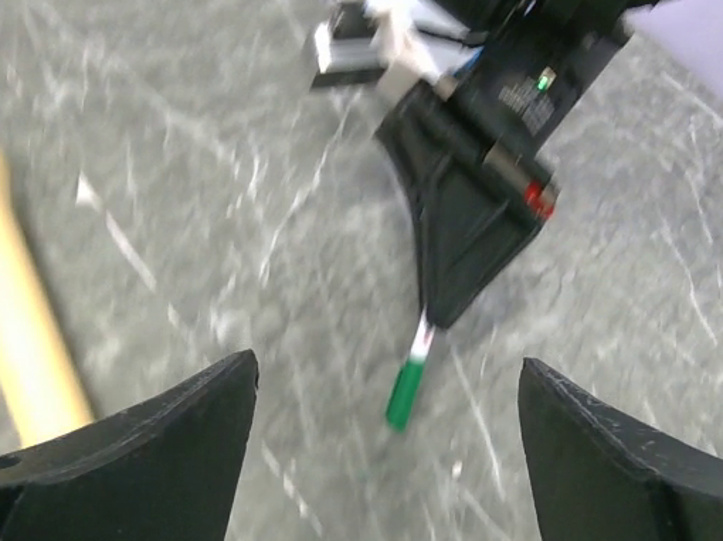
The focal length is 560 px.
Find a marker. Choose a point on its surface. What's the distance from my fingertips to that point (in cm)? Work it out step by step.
Where the fingertips would meet: pixel (387, 368), depth ~ 14.9 cm
Marker: pixel (406, 387), depth ~ 31.1 cm
Ahead = object depth - fingertip depth = 31.1 - 14.9 = 16.2 cm
Right of the fingertips ~ 0.4 cm
Down from the fingertips ~ 3.0 cm
Total distance = sqrt(ahead**2 + right**2 + down**2) = sqrt(16.2**2 + 0.4**2 + 3.0**2) = 16.5 cm
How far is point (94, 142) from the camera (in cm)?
37.9
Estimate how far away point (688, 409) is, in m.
0.396
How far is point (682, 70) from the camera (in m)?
0.613
